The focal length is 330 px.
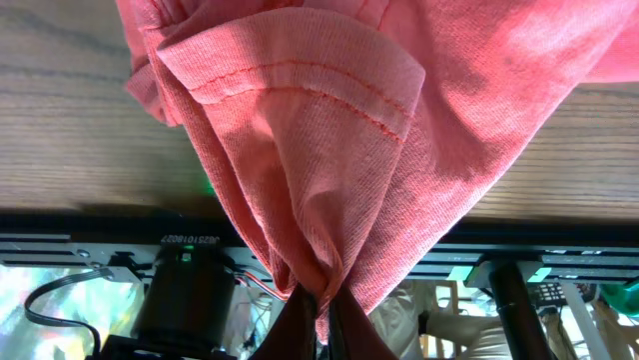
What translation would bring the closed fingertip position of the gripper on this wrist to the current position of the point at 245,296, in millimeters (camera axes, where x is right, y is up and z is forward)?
(-60, -57, 161)

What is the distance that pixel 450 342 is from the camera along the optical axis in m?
1.31

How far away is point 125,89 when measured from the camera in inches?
6.91

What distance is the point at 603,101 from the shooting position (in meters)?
0.17

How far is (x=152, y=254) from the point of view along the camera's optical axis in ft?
0.84

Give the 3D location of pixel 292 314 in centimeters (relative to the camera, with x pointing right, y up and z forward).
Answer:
(-0.7, -2.9, 7.0)

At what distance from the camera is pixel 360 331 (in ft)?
0.21

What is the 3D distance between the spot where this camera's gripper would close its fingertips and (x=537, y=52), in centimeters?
13.8

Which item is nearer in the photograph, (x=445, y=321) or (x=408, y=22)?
(x=408, y=22)

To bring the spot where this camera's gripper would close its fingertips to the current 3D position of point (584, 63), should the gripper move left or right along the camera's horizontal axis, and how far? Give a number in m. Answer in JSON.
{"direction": "right", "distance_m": 0.116}

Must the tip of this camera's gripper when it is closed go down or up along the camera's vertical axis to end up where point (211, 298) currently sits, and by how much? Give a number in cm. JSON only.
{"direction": "down", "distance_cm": 5.4}

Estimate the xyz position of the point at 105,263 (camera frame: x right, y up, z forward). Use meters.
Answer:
(-0.181, -0.068, 0.268)

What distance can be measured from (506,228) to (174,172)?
9.79 inches

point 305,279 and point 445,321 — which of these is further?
point 445,321

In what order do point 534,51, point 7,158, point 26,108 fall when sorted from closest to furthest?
point 534,51, point 26,108, point 7,158

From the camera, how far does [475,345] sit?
1.20 m

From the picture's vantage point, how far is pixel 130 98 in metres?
0.18

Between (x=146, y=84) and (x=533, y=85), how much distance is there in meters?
0.18

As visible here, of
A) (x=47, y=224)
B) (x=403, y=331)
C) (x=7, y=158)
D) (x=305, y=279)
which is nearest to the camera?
(x=305, y=279)

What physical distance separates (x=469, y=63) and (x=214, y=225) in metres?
0.21

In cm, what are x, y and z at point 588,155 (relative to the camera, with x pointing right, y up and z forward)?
(16.3, 1.6, 19.7)

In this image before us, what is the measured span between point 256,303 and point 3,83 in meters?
0.21

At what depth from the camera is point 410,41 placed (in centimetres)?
14.4

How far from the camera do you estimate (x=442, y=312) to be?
1.38 m

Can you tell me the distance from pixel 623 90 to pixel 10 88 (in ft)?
1.07
